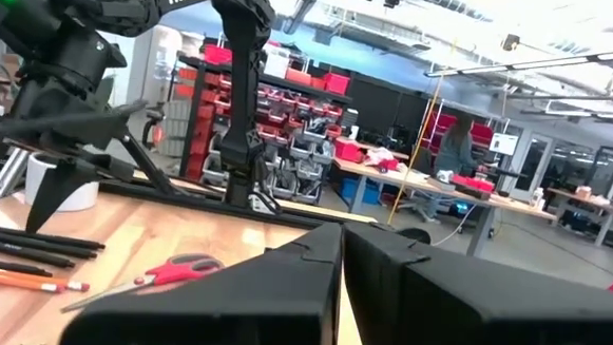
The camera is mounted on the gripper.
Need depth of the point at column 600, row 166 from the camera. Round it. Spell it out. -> Four hundred fifty-six centimetres
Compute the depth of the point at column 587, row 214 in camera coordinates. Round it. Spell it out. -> Four hundred sixty centimetres
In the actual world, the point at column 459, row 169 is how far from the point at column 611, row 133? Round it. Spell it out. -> Two hundred eighty-two centimetres
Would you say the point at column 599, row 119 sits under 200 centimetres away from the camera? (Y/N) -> N
